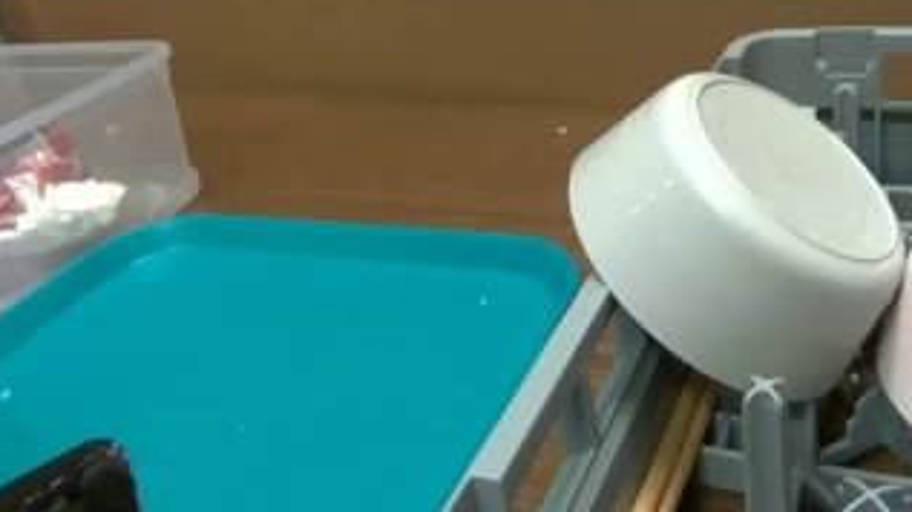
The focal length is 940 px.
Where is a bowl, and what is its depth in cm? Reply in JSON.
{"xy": [735, 217], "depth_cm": 26.7}
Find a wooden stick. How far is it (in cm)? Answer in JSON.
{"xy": [651, 487], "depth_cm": 29.9}
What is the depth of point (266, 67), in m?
0.818
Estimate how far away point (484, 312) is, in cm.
46.0
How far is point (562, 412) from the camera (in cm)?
25.9
